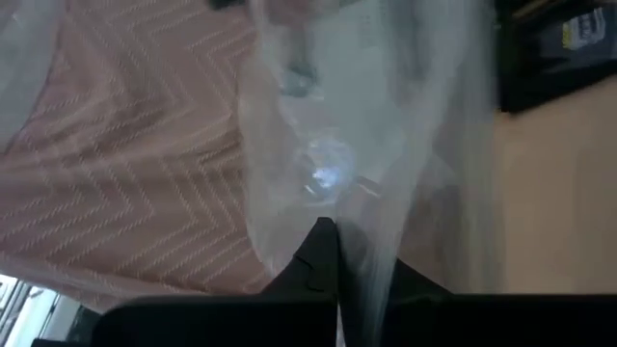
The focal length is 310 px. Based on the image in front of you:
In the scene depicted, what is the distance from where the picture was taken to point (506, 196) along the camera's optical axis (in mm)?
409

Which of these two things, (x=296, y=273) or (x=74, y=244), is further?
(x=74, y=244)

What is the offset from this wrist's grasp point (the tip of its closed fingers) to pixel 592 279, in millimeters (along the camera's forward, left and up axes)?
(193, -266, -81)

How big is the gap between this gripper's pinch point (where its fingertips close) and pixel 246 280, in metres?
0.849

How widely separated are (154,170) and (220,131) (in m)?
0.209

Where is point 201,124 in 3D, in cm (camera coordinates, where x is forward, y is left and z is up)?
(90.4, 31.8, 15.0)

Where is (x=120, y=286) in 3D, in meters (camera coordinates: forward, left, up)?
(0.760, 0.466, -0.272)

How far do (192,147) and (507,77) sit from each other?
75.8 cm

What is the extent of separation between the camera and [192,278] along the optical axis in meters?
0.830

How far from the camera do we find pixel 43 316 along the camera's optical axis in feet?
13.427

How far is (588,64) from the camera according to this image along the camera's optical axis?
0.355m

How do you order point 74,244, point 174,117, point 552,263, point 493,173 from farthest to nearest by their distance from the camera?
1. point 174,117
2. point 74,244
3. point 493,173
4. point 552,263

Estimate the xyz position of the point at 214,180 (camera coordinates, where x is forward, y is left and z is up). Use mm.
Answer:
(901, 277, -13)

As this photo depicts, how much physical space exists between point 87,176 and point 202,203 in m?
0.287

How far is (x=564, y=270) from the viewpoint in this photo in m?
0.325

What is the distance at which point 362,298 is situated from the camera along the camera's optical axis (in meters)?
0.072

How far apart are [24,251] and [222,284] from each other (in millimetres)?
454

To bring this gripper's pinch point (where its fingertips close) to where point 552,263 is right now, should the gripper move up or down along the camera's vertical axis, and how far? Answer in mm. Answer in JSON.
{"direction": "down", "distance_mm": 76}

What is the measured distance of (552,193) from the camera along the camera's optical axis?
1.180 ft

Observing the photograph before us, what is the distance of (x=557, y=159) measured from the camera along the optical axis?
0.367 meters

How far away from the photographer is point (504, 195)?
1.353 ft

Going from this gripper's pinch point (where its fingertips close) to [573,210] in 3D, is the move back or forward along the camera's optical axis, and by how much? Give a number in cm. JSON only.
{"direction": "forward", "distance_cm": 22.6}

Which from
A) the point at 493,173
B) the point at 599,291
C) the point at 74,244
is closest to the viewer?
the point at 599,291

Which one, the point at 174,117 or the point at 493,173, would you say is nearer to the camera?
the point at 493,173

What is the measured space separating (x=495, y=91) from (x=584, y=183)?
19.1 centimetres

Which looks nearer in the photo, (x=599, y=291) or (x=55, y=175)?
(x=599, y=291)

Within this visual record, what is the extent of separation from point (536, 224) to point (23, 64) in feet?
3.591
